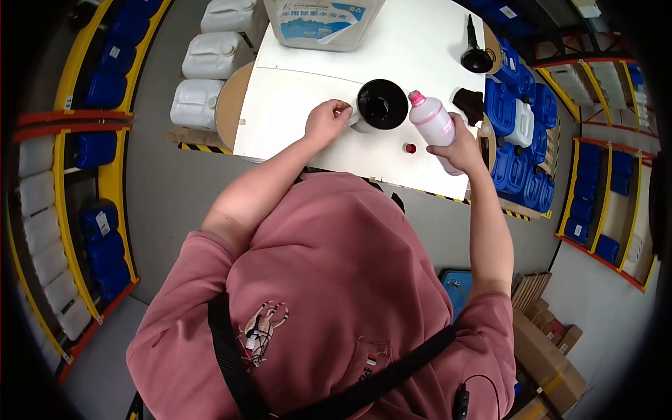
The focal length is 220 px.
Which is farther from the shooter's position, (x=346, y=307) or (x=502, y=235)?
(x=502, y=235)

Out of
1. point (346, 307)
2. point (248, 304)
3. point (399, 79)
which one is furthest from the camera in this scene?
point (399, 79)

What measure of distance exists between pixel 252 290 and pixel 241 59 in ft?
3.373

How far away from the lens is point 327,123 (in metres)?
0.418

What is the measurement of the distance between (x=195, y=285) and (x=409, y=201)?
1610mm

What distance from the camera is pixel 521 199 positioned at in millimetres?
1100

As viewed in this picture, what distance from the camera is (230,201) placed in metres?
0.298

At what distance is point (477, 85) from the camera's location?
0.664 meters

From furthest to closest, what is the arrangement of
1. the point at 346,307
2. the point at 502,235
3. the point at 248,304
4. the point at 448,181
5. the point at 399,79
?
the point at 448,181 → the point at 399,79 → the point at 502,235 → the point at 346,307 → the point at 248,304

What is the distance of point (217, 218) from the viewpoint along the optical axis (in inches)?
10.62

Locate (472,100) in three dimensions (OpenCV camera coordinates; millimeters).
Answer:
(540, -428, 673)

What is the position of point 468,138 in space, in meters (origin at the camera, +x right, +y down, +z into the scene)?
(0.265, -0.137, 0.368)

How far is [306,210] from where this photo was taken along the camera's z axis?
29.0 cm

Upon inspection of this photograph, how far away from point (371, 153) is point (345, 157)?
90 millimetres

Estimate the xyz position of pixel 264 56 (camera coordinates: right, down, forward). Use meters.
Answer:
(-0.251, -0.508, 0.571)

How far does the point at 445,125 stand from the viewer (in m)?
0.387

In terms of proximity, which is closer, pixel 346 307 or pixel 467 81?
pixel 346 307

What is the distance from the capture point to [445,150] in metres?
0.400

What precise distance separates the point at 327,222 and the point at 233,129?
548 millimetres

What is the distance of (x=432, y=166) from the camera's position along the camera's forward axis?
0.735 m

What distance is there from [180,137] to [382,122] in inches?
52.54

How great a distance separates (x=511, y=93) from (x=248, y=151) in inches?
63.70
